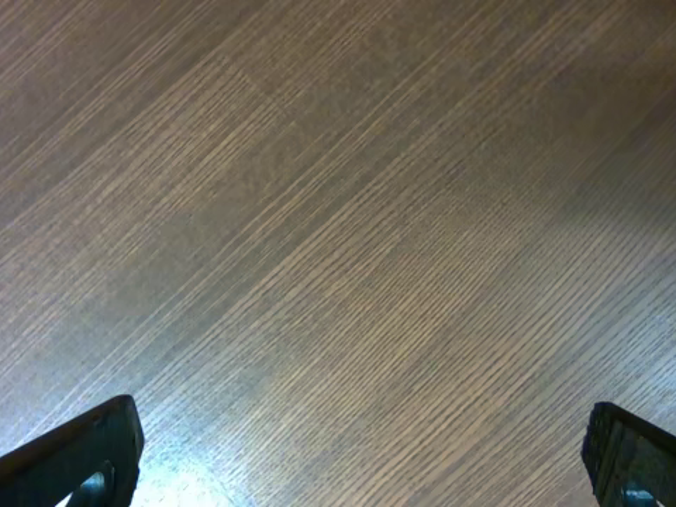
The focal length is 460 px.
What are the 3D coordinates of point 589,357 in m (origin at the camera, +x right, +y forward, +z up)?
(0.133, 0.231, -0.055)

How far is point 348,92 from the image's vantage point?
25.6 centimetres

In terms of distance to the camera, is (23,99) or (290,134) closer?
(290,134)

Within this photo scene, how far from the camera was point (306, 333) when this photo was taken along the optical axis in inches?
9.88

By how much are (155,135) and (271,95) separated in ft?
0.232

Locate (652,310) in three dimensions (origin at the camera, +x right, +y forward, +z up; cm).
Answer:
(16.6, 22.8, -3.0)

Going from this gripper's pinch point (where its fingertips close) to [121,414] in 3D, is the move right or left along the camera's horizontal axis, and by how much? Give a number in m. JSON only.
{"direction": "left", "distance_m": 0.048}

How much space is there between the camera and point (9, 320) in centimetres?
27.3

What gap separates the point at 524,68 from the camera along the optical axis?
0.245 meters

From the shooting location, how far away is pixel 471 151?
24.6cm

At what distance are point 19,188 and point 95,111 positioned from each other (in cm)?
6.3

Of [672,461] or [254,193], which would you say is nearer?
[672,461]

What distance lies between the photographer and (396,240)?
0.248 meters

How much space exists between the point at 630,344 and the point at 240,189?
0.743ft

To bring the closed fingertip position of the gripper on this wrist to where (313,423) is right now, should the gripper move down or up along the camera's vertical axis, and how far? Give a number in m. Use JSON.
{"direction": "down", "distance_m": 0.057}

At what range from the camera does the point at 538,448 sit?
231 mm

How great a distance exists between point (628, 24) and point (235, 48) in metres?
0.221

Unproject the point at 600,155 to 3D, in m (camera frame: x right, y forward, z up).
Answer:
(0.142, 0.236, 0.053)

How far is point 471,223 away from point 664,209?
0.338 ft

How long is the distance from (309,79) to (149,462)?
0.230 metres

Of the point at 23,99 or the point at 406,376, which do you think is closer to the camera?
the point at 406,376

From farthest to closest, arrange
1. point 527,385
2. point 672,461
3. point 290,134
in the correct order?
point 290,134, point 527,385, point 672,461

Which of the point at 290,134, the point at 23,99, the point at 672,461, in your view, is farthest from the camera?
the point at 23,99

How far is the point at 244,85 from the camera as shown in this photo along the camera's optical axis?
26.4 cm

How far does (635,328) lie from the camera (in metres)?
0.229

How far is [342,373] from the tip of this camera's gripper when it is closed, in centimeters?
15.5

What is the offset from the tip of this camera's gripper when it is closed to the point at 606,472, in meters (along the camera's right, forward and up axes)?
(0.045, -0.011, -0.007)
